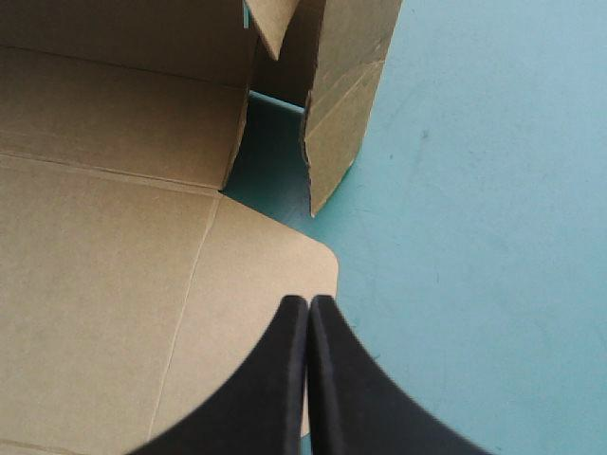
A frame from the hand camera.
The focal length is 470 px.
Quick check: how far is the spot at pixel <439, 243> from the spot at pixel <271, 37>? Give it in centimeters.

roughly 20.6 cm

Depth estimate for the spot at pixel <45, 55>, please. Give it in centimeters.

Roughly 39.1 cm from the viewpoint.

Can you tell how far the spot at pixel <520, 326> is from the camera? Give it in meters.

Its depth is about 0.320 m.

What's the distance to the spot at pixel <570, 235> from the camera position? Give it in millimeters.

The depth is 355 mm.

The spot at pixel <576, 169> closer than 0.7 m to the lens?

Yes.

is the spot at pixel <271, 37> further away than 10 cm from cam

Yes.

